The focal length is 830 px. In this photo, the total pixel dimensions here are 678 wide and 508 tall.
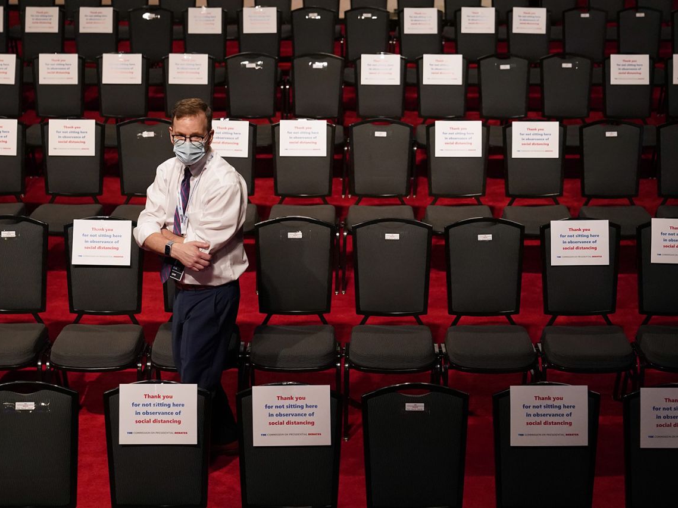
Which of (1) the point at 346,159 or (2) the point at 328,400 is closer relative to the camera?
(2) the point at 328,400

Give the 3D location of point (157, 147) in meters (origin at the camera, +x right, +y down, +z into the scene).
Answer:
(-1.21, -0.71, 5.58)

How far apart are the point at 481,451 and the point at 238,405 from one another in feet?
4.83

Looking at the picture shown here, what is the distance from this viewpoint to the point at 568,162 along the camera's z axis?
22.5 feet

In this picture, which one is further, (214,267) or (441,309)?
(441,309)

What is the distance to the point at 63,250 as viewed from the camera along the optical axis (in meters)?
5.86

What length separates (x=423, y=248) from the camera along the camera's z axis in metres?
4.46

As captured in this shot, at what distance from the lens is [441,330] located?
501 centimetres

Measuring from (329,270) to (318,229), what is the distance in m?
0.23

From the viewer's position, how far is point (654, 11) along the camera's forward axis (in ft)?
24.4

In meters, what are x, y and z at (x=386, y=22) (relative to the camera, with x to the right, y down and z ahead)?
(0.42, -2.06, 7.41)

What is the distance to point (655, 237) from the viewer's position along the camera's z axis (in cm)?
443

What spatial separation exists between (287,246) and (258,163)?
254 centimetres

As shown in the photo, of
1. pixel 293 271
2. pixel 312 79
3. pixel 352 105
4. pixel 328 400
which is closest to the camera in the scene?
pixel 328 400

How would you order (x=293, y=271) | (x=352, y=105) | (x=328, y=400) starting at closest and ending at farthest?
(x=328, y=400)
(x=293, y=271)
(x=352, y=105)

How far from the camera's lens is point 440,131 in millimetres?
5553

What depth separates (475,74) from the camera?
742 centimetres

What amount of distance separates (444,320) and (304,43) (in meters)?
3.47

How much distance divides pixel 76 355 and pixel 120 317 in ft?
3.69

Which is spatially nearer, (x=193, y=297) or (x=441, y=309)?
(x=193, y=297)

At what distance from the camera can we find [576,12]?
743cm

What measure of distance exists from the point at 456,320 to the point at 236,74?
2984 mm

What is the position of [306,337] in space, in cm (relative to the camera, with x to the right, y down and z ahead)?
(-17, 43, 425)
